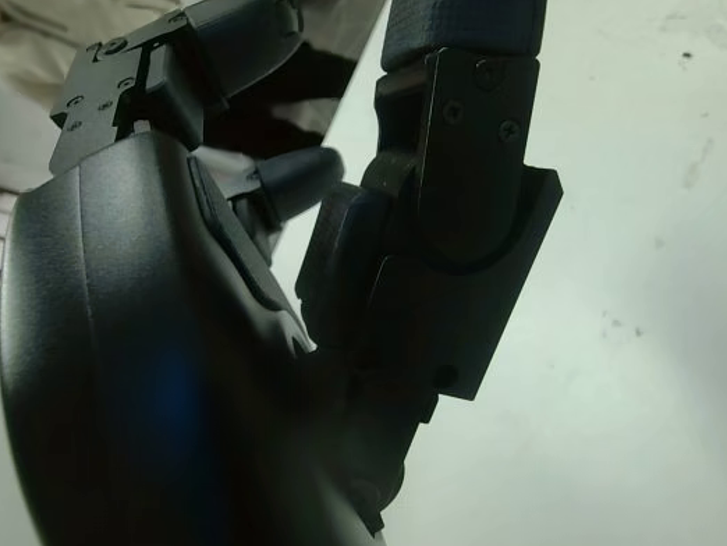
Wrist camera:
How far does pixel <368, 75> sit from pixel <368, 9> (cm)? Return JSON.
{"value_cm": 167.5}

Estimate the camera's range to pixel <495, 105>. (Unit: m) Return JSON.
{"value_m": 0.071}

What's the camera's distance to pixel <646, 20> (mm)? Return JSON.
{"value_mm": 199}

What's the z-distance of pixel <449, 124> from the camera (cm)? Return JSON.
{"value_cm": 7.0}

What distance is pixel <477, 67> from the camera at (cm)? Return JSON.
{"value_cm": 6.9}

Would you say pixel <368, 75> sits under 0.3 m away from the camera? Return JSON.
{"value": false}

